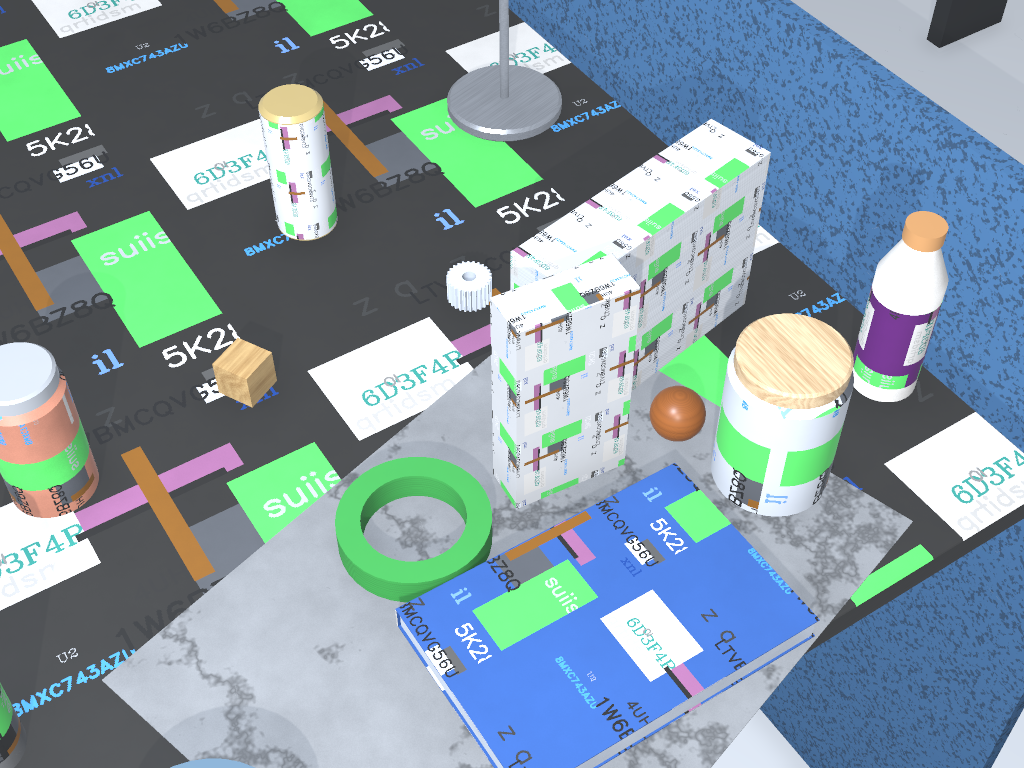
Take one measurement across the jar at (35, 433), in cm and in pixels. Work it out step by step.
Physical size ≈ 13.4 cm
Edge pixels: (4, 345), (64, 514)
Size in pixels = √((64 - 4)² + (514 - 345)²) = 179 px
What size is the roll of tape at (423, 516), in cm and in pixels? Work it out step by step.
Physical size ≈ 11.4 cm
Edge pixels: (341, 560), (481, 487)
Size in pixels = √((481 - 341)² + (560 - 487)²) = 158 px
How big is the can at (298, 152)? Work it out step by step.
Physical size ≈ 13.8 cm
Edge pixels: (287, 85), (313, 239)
Size in pixels = √((313 - 287)² + (239 - 85)²) = 156 px
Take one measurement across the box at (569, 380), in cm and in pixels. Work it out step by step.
Physical size ≈ 10.0 cm
Edge pixels: (492, 382), (631, 379)
Size in pixels = √((631 - 492)² + (382 - 379)²) = 139 px
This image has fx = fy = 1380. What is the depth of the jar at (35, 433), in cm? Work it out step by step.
Distance = focal length × physical size / size in pixels = 1380 × 13.4 / 179 = 103.3 cm
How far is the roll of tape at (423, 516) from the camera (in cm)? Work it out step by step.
Distance = focal length × physical size / size in pixels = 1380 × 11.4 / 158 = 99.6 cm
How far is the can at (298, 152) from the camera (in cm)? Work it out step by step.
Distance = focal length × physical size / size in pixels = 1380 × 13.8 / 156 = 122.1 cm
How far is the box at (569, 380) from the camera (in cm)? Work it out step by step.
Distance = focal length × physical size / size in pixels = 1380 × 10.0 / 139 = 99.3 cm
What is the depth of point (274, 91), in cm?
114.2
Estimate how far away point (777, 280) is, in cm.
118.3
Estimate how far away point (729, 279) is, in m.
1.113
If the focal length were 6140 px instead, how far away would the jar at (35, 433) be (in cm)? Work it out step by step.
Distance = focal length × physical size / size in pixels = 6140 × 13.4 / 179 = 459.6 cm
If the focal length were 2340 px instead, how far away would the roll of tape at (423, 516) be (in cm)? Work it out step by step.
Distance = focal length × physical size / size in pixels = 2340 × 11.4 / 158 = 168.8 cm
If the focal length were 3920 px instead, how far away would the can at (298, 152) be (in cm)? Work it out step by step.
Distance = focal length × physical size / size in pixels = 3920 × 13.8 / 156 = 346.8 cm
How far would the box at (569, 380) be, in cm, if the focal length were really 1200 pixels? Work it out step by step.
Distance = focal length × physical size / size in pixels = 1200 × 10.0 / 139 = 86.3 cm
